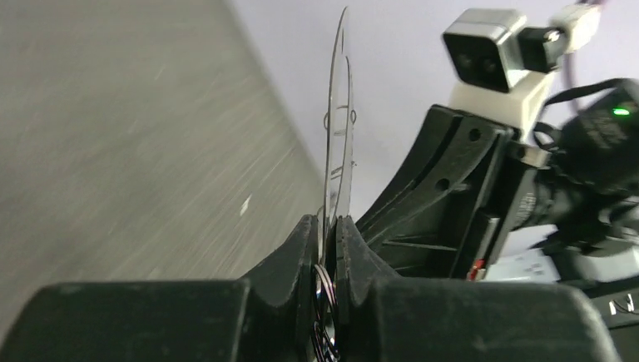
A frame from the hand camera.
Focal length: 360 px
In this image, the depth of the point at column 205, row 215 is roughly 38.0 cm.
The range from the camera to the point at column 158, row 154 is 35.2 cm.
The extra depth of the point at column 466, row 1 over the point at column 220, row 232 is 19.4 cm.
